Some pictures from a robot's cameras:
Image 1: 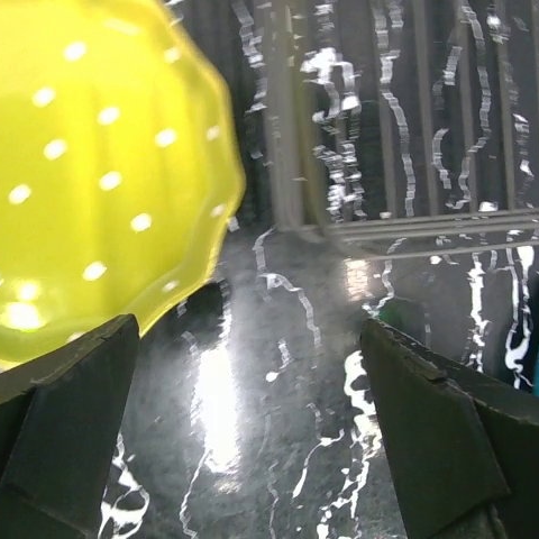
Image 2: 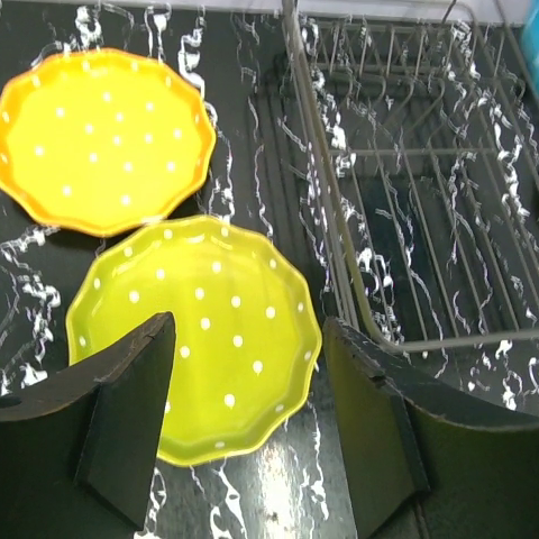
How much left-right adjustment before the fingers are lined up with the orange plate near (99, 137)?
left: 14.5 centimetres
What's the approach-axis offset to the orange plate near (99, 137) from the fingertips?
approx. 27.5 centimetres
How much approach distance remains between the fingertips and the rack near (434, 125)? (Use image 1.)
approx. 18.4 centimetres
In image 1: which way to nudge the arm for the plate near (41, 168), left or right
left
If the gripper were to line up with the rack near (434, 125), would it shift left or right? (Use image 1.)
right
